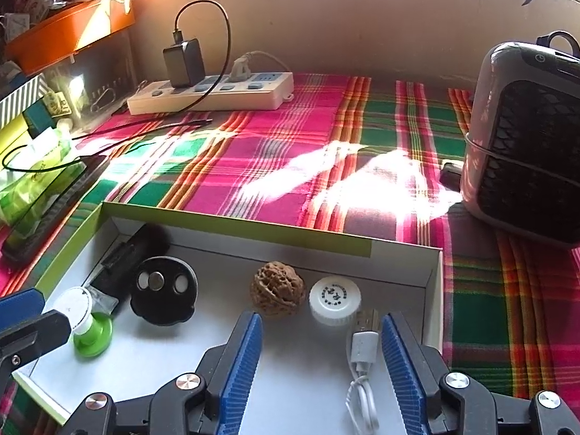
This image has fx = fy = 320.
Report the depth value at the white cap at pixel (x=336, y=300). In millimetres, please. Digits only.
161
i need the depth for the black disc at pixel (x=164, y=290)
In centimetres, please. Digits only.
17.1
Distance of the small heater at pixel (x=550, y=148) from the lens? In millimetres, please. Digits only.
150
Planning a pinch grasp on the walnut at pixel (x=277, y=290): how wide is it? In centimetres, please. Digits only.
2.9
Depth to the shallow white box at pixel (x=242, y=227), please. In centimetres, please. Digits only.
18.5
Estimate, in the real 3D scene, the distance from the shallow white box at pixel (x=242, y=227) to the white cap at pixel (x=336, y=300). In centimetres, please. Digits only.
7.0
